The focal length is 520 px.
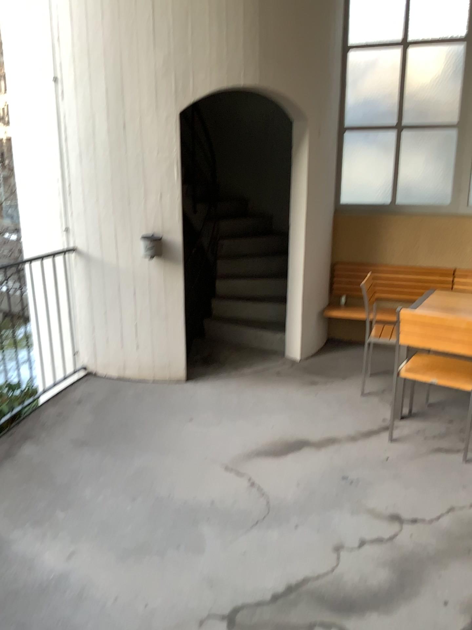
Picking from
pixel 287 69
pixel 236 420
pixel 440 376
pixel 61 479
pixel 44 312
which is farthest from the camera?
pixel 44 312

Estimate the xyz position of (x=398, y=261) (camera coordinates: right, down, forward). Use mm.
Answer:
(1515, -437, 4844)

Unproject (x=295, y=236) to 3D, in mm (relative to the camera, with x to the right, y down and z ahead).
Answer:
(513, -613, 4461)

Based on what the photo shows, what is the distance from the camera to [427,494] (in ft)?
8.72

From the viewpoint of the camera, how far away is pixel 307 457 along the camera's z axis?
9.96 ft

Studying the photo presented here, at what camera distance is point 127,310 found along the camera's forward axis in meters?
4.01

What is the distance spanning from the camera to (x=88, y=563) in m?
2.18

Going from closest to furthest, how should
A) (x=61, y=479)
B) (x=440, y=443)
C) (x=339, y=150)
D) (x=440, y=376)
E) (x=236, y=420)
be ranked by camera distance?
(x=61, y=479) → (x=440, y=376) → (x=440, y=443) → (x=236, y=420) → (x=339, y=150)

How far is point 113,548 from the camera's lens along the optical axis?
227cm

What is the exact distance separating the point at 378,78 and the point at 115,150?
2.54 m

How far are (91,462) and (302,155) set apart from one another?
9.27ft

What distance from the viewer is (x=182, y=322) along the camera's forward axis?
3994 mm

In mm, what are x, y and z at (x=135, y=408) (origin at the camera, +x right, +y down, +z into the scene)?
(-693, 697, 3627)

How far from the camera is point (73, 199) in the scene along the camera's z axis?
393 centimetres

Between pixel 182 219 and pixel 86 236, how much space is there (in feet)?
2.47

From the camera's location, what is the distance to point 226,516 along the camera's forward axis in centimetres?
249

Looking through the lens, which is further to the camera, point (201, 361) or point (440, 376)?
point (201, 361)

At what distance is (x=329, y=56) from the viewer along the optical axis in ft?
14.0

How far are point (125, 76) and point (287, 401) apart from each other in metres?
2.54

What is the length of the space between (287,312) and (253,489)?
213 cm

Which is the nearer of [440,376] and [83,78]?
[440,376]

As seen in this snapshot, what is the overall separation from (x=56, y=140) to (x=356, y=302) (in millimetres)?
2978

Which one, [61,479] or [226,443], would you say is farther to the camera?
[226,443]
